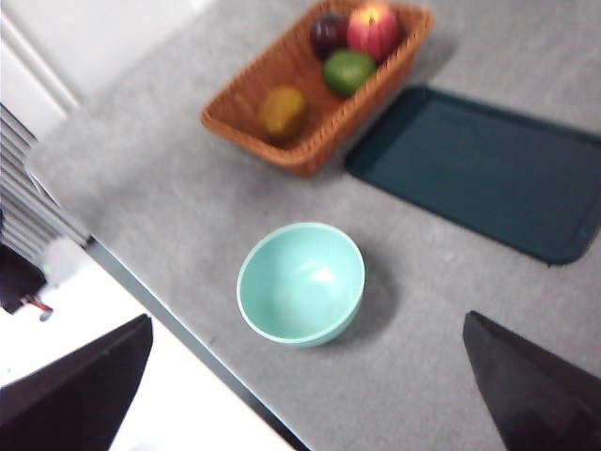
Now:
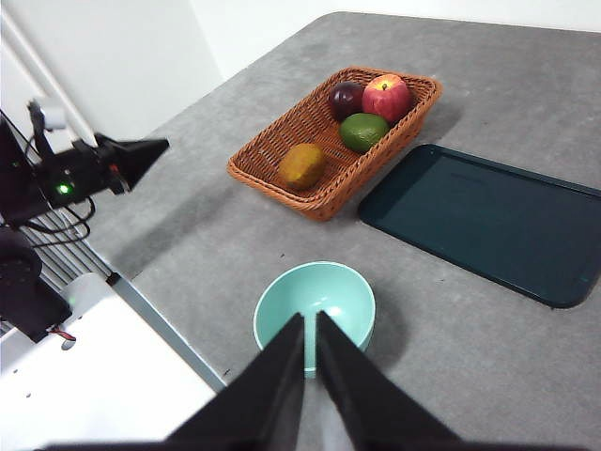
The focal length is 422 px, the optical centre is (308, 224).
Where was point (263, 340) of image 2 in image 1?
[248, 307]
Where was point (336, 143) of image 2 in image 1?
[319, 86]
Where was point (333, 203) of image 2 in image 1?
[319, 156]
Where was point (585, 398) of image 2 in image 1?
[581, 360]
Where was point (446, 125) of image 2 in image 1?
[439, 63]
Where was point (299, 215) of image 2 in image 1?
[282, 170]
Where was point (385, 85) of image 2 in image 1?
[371, 17]
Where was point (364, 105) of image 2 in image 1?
[349, 41]
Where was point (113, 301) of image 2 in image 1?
[91, 269]
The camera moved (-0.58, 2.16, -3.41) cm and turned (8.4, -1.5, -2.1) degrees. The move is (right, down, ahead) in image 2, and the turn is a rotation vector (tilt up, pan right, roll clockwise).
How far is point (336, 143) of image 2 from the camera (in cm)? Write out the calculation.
Same point in image 1: (319, 86)
Lens distortion: small
With the camera's turn undone = (319, 86) rotated by (-8.4, 1.5, 2.1) degrees = (333, 152)
Parallax in y = 152 − 143 = 9 px, too small to triangulate
Estimated depth ≈ 65.4 cm
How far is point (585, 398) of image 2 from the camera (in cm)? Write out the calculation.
Same point in image 1: (581, 360)
Lens distortion: small
With the camera's turn undone = (581, 360) rotated by (-8.4, 1.5, 2.1) degrees = (608, 447)
Parallax in y = 447 − 398 = 49 px
Pixels from centre = 447 − 224 = 223 px
Depth = (focal length × move down − pixels from centre × move ahead) ÷ parallax = (422 × 2.16 − 223 × (-3.41)) ÷ 49 = (911.52 − (-760.43)) ÷ 49 = 1671.95 ÷ 49 = 34.1 cm
